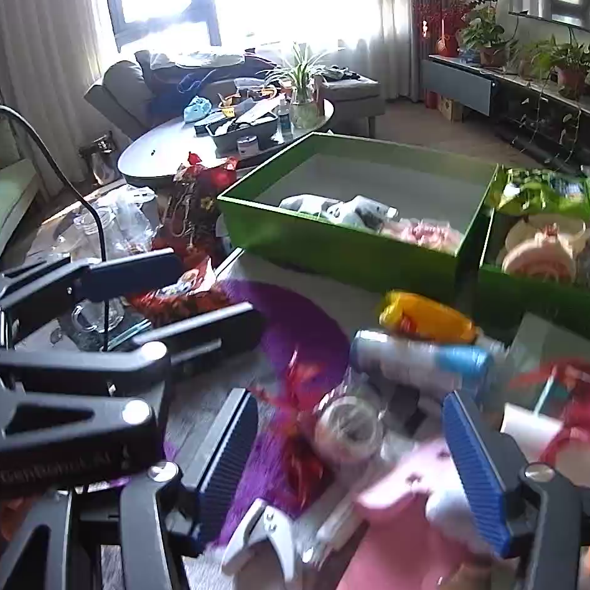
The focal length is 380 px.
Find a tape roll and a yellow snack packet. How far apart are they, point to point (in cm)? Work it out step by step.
Tape roll: at (348, 430), depth ≈ 23.2 cm
Yellow snack packet: at (426, 321), depth ≈ 27.5 cm
Difference in the image plane ≈ 8.7 cm
Depth difference = 27.5 - 23.2 = 4.3 cm
Straight-line distance = √(difference in the image plane² + depth difference²) = √(8.7² + 4.3²) = 9.7 cm
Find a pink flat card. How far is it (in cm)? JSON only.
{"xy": [394, 573], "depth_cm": 18.6}
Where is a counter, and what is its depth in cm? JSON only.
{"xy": [300, 289], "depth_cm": 38.6}
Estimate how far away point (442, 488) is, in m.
0.188
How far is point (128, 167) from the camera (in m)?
1.007
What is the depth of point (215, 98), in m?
1.348
